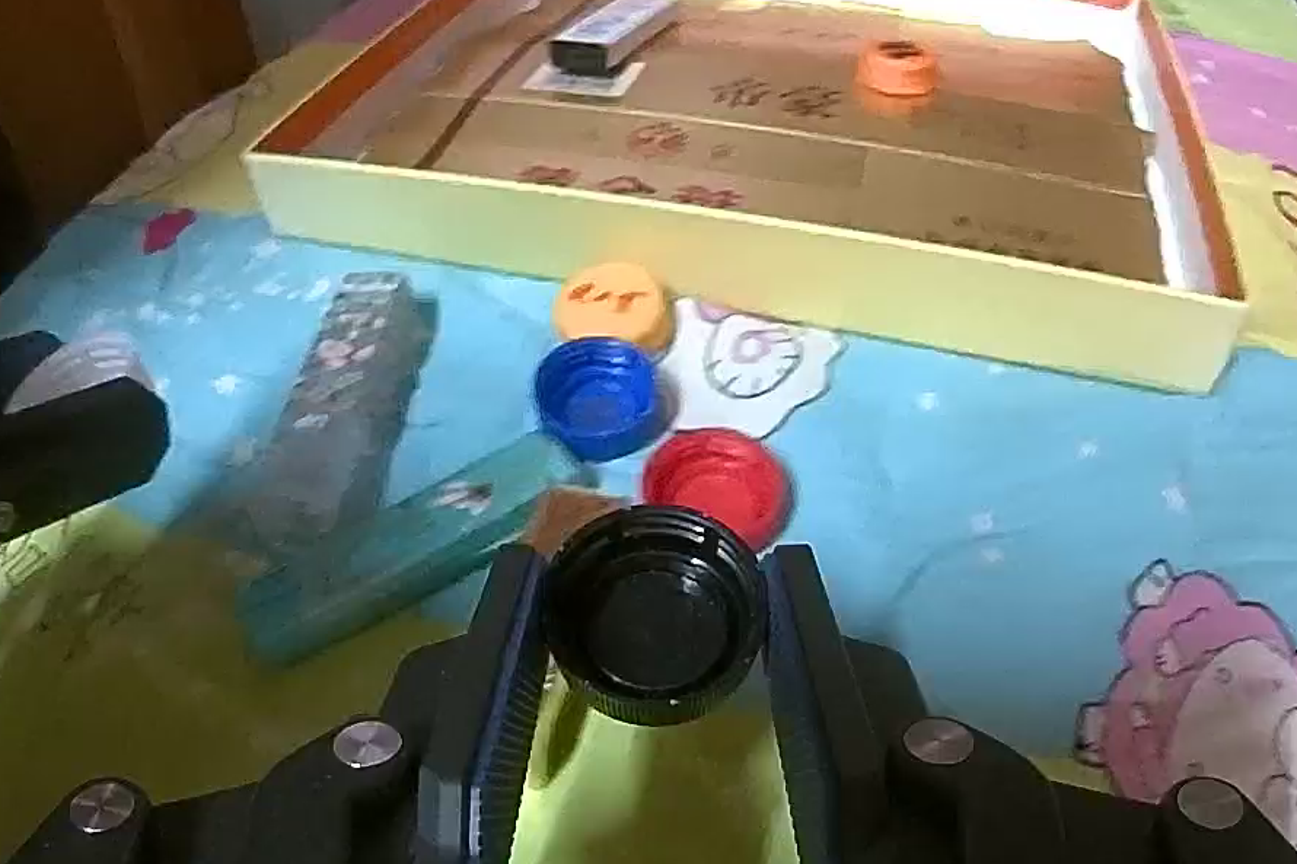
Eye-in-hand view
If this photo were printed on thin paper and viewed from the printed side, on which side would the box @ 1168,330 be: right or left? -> right
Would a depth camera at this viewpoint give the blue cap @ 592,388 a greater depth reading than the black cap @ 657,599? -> yes
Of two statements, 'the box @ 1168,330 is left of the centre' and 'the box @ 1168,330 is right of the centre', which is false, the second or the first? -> the first
